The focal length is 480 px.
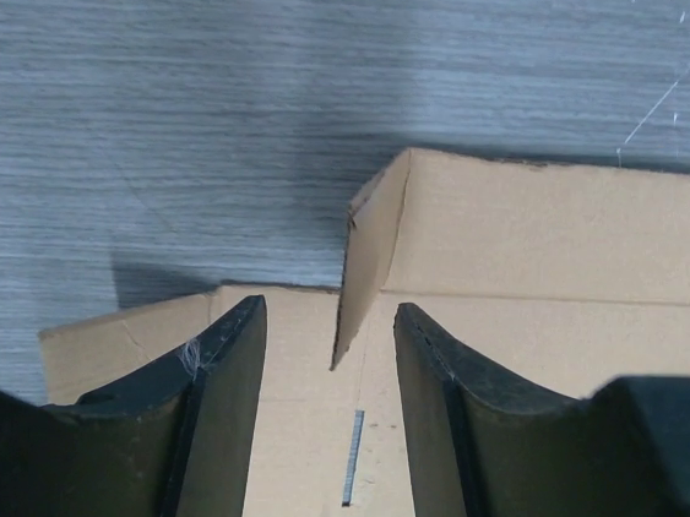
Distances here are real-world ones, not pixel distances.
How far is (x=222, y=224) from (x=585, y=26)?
14.6cm

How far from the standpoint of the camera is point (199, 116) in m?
0.161

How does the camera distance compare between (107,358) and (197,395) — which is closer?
(197,395)

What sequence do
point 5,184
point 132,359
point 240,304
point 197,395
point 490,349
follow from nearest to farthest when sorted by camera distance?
1. point 197,395
2. point 240,304
3. point 5,184
4. point 132,359
5. point 490,349

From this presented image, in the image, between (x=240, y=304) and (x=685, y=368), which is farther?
(x=685, y=368)

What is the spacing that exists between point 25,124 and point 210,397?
129 millimetres

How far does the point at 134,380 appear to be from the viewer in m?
0.083

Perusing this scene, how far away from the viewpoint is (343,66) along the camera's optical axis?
16.1 centimetres

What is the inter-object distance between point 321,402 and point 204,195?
0.104m

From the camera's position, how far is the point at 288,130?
167 millimetres

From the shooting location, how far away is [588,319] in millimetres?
214

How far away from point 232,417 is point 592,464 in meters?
0.076

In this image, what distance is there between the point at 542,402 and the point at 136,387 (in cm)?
6.3

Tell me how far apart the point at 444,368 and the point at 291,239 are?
0.103 meters

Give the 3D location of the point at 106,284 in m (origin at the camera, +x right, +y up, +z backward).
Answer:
(-0.091, -0.010, -0.180)

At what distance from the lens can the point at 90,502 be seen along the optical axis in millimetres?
50

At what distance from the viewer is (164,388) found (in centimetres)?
7.8

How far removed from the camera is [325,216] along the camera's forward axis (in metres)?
0.180

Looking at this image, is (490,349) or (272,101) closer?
(272,101)

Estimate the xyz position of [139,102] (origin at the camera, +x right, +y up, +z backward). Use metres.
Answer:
(-0.069, 0.052, -0.157)

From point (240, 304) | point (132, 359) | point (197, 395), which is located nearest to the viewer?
point (197, 395)

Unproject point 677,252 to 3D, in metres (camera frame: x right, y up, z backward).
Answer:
(0.141, 0.002, -0.206)

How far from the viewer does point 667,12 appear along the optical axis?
0.167 metres
